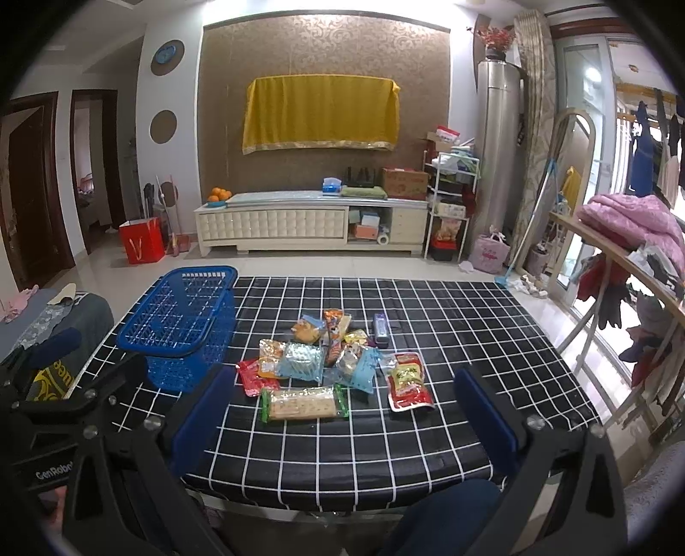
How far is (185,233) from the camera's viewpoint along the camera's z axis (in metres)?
2.088

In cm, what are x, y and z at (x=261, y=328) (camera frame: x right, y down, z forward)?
(-18.2, 8.3, 56.2)

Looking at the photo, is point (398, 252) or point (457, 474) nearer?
point (457, 474)

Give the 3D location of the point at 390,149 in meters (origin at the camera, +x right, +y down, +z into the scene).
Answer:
(0.362, -1.098, 1.813)

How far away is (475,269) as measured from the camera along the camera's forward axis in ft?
6.095

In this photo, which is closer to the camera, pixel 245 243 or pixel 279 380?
pixel 279 380

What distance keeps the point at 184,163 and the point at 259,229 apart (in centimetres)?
99.4

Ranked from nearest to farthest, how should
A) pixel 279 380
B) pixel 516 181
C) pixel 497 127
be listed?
1. pixel 279 380
2. pixel 497 127
3. pixel 516 181

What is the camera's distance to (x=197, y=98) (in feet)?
4.884

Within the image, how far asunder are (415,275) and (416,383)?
54.07 inches

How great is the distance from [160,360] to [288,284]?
440mm

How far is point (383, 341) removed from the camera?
534mm

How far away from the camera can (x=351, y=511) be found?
272mm

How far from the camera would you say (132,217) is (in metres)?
2.662

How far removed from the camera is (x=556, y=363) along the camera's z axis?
460mm

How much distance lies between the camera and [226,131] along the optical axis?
66.58 inches

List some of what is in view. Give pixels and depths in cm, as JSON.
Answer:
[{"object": "red bag", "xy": [141, 246], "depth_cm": 168.6}, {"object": "blue plastic basket", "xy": [184, 317], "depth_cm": 54.4}, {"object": "green-edged cracker pack", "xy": [304, 403], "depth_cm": 39.0}, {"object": "white cabinet", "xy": [308, 227], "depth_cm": 183.5}]

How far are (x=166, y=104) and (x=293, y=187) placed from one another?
1.471 metres
